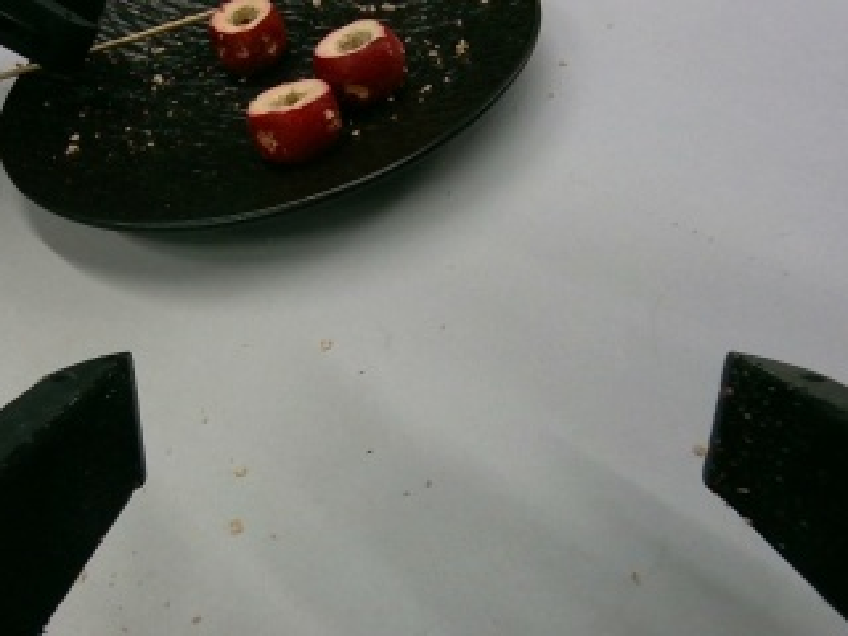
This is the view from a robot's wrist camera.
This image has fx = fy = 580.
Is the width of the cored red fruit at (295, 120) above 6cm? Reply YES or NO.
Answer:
NO
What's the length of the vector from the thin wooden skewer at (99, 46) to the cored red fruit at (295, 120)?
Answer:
Roughly 0.142m
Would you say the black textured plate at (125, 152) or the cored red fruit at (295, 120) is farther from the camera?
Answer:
The black textured plate
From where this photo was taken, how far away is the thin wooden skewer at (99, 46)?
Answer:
Roughly 0.255m
